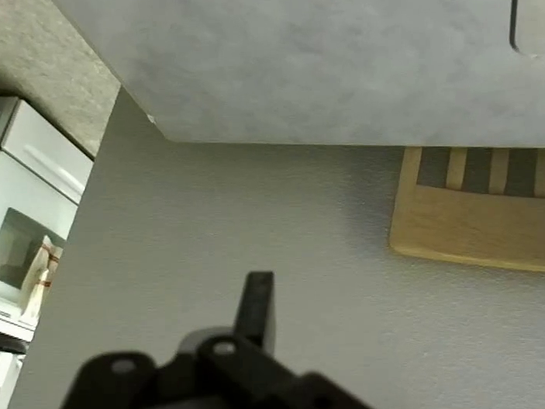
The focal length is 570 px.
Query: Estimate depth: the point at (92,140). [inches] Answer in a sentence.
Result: Seen from the camera, the point at (92,140) lies at a depth of 109.1 in.
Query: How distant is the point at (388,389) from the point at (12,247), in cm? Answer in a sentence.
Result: The distance from the point at (12,247) to the point at (388,389) is 208.7 cm.
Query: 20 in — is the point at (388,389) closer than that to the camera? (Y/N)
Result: N
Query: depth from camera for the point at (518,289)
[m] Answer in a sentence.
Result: The point at (518,289) lies at roughly 0.786 m from the camera.
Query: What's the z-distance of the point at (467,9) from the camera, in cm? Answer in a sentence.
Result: The distance between the lens and the point at (467,9) is 56.7 cm.
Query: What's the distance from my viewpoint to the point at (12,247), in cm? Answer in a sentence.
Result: The depth of the point at (12,247) is 247.1 cm.
